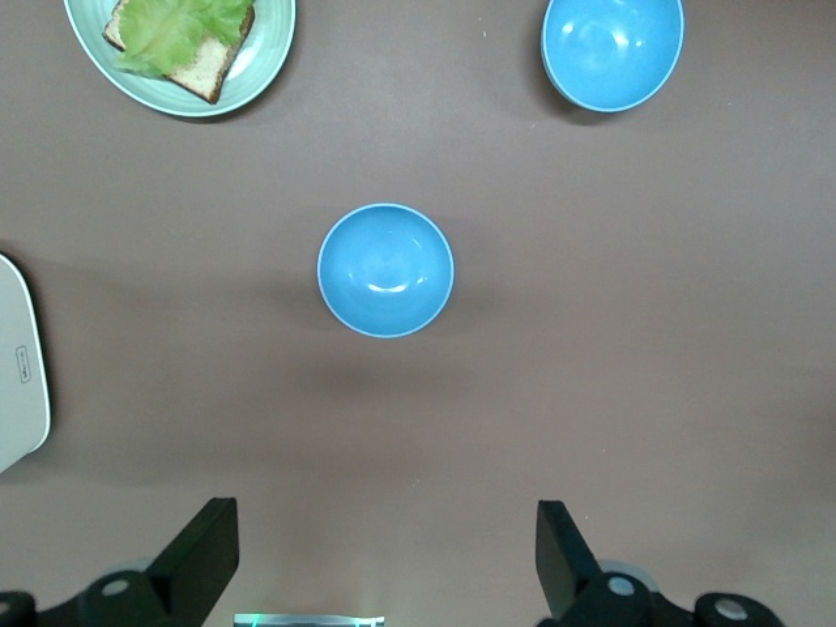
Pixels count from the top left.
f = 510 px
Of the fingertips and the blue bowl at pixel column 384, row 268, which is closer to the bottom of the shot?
The fingertips.

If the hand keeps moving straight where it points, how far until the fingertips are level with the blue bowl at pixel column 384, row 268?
About 379 millimeters.

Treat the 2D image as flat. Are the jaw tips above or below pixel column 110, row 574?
Above.

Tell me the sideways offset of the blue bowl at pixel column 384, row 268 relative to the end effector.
Left 30 millimeters.

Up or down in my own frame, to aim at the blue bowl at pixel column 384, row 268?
Up.

